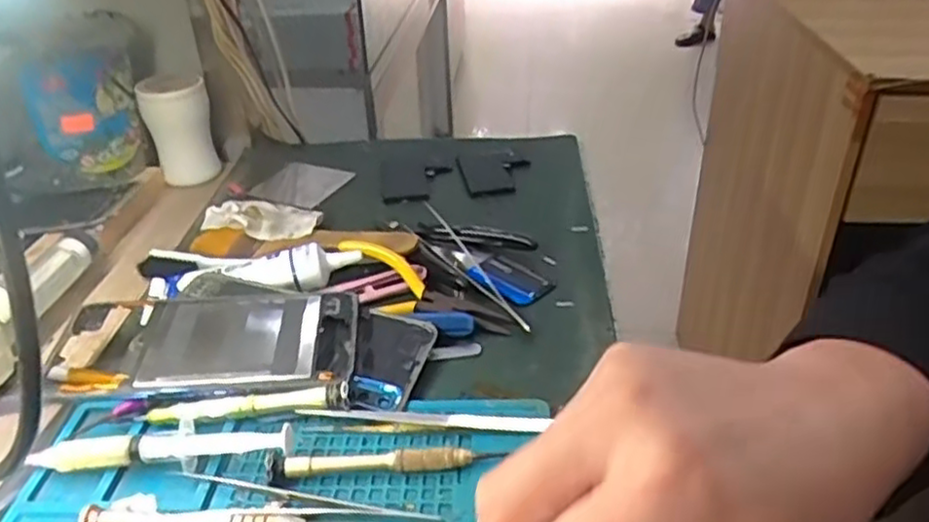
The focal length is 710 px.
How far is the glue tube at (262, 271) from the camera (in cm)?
45.3
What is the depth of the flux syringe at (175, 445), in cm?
33.8
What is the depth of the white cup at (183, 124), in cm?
59.3
